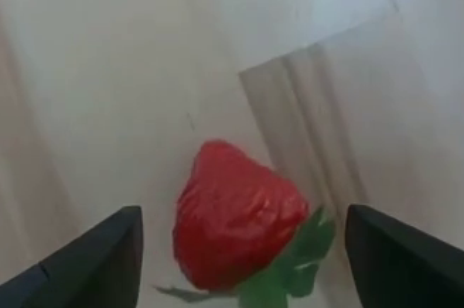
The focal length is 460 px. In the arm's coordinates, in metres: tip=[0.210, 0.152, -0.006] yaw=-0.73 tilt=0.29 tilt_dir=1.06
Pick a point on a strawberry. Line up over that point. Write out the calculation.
Strawberry: pixel (234, 226)
Going straight down, the gripper lands at: (247, 222)
Offset right in the image ~ -0.003 m
Offset up in the image ~ 0.004 m
Image right, in the arm's axes = (cos(yaw), sin(yaw)) = (cos(-0.73), sin(-0.73)) = (0.745, -0.667)
Image up, in the arm's axes = (-sin(yaw), cos(yaw)) = (0.667, 0.745)
Move = offset right * image right + offset up * image up = -0.003 * (0.745, -0.667) + 0.004 * (0.667, 0.745) = (0.000, 0.005) m
Goal = tip + move = (0.210, 0.152) + (0.000, 0.005) = (0.210, 0.157) m
Distance to move = sqrt(0.000**2 + 0.005**2) = 0.005 m
Lined up already (within 0.02 m)? 0.005 < 0.02, so yes
